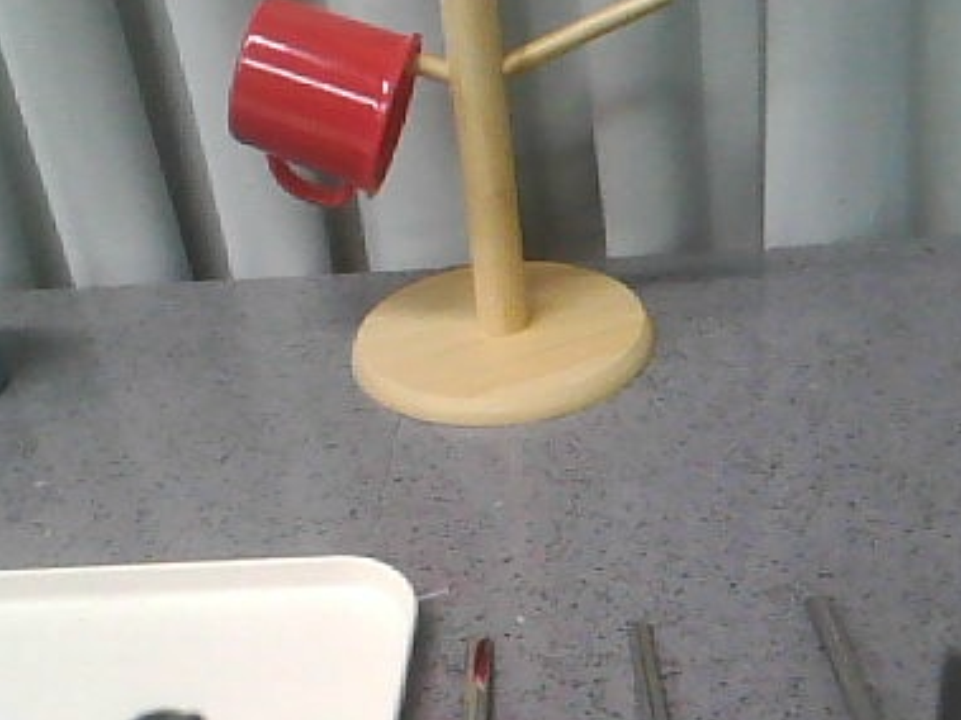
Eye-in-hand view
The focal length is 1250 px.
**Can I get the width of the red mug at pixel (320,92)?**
~7.0 cm

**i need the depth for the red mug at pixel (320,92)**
~51.6 cm

